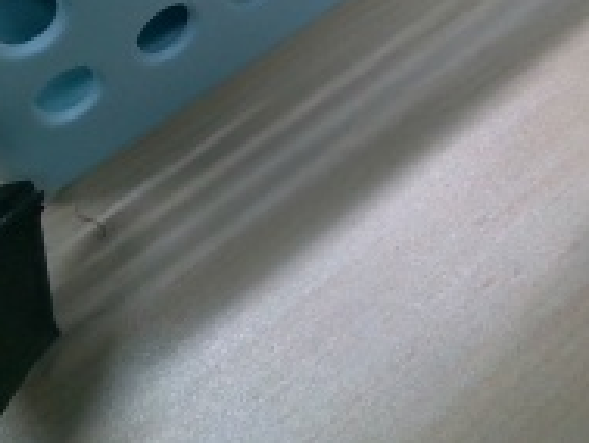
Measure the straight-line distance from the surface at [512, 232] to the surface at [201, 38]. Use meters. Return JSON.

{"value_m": 0.054}

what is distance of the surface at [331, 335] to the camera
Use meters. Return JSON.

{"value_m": 0.097}

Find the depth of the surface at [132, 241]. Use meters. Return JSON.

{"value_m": 0.103}

